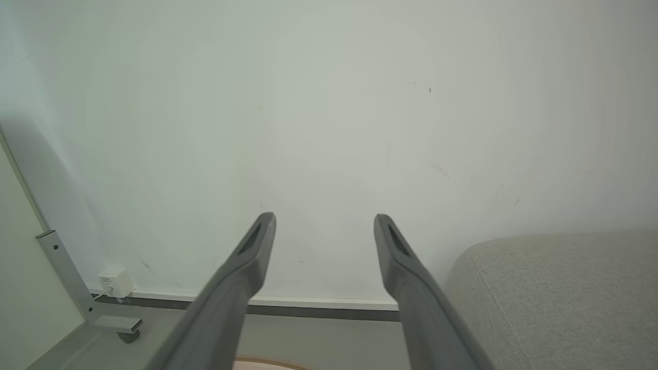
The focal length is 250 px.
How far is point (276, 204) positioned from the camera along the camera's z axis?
2.110ft

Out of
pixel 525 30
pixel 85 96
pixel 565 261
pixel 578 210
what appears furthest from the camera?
pixel 85 96

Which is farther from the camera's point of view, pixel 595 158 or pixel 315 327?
pixel 315 327

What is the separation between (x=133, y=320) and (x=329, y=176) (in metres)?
0.729

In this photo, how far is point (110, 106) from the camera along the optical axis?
2.062 ft

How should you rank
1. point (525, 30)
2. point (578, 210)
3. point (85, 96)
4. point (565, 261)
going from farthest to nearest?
point (85, 96) → point (578, 210) → point (525, 30) → point (565, 261)

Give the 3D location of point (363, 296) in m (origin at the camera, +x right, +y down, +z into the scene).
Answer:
(0.104, 0.258, 0.710)

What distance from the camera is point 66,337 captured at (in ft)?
2.256

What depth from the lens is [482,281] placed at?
374 mm

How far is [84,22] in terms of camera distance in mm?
554

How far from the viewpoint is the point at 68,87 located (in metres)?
0.630

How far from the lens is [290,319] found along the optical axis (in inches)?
30.57

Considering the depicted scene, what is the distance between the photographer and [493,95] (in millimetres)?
462

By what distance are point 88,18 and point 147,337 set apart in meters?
0.882

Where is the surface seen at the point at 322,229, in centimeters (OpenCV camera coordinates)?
(-1.2, 6.2, 64.8)

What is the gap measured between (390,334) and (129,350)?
2.543ft

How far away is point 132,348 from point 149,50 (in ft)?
2.719

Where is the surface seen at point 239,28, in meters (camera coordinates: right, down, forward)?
(-0.177, -0.363, 0.502)

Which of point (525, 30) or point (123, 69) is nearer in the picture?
point (525, 30)

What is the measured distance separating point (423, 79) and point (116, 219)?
3.091 ft

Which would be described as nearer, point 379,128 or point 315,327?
point 379,128

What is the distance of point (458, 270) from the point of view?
445mm

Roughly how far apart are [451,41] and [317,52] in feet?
0.821
